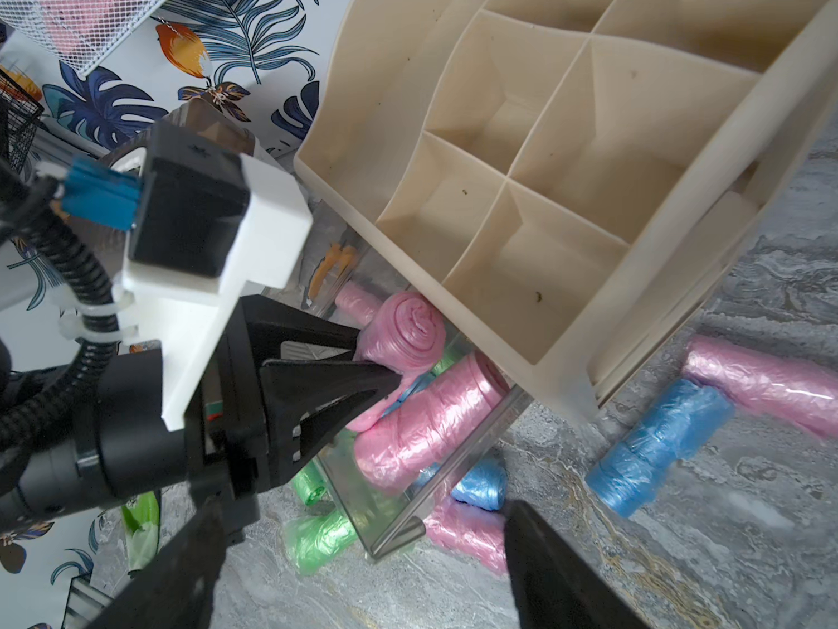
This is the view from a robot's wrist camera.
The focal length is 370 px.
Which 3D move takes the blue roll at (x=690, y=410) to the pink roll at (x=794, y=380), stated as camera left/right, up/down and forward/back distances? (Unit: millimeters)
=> Right: 54 millimetres; up: 24 millimetres; back: 20 millimetres.
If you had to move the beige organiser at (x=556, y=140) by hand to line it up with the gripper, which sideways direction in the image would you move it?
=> Left.
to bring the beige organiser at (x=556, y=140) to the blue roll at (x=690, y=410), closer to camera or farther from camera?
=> Farther.
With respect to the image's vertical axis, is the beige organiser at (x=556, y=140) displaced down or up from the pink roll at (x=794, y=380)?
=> Up.
